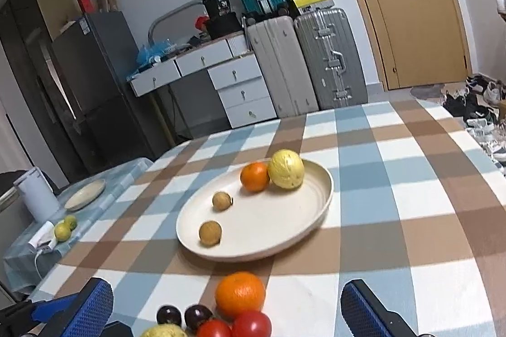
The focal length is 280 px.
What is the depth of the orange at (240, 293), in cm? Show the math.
Physical size ~ 4.3 cm
Edge pixels: (215, 301), (265, 286)
Size in pixels = sqrt((265 - 215)**2 + (301 - 286)**2) = 52 px
Distance from the camera = focal length * physical size / size in pixels = 280 * 4.3 / 52 = 23.2 cm
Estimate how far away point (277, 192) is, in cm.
36.9
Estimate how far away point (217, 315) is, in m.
0.241
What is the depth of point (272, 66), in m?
1.639
